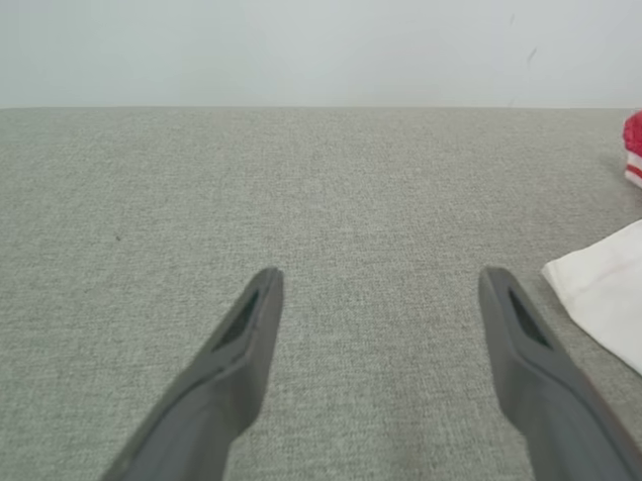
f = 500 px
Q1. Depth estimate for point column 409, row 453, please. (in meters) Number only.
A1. 0.144

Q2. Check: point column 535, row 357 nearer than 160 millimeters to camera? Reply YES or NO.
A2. YES

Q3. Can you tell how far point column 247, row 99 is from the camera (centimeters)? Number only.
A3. 53.2

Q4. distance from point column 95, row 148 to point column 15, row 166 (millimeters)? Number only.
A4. 41

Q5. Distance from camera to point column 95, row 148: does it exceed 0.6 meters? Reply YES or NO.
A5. NO

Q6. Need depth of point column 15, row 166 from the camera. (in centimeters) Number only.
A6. 28.4

